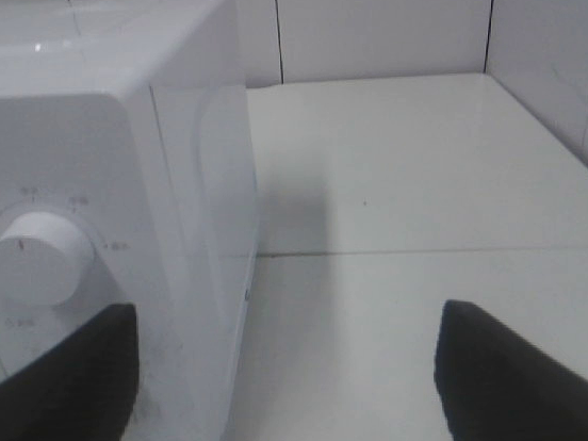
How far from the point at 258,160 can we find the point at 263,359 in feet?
1.239

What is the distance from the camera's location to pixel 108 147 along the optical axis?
20.3cm

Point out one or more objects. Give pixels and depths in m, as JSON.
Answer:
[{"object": "white tiled wall", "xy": [372, 21], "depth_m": 0.938}]

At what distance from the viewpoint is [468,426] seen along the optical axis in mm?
106

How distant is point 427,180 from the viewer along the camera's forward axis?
663 mm

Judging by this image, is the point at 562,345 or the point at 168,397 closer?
the point at 168,397

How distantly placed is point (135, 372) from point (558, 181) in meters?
0.633

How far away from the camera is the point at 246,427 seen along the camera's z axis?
0.364 metres

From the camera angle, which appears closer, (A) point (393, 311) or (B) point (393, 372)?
(B) point (393, 372)

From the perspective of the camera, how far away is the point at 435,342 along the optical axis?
425 mm

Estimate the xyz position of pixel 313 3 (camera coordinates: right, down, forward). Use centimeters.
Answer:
(3.4, -37.9, 92.0)

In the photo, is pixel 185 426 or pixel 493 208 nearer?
pixel 185 426

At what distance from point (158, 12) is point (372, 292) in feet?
0.953

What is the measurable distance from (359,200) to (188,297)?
38.6cm

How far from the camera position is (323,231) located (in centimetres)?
57.2

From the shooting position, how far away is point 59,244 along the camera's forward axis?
0.209 meters

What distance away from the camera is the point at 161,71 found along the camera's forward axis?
0.767ft

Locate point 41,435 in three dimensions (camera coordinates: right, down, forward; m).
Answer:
(-0.035, 0.030, 0.075)
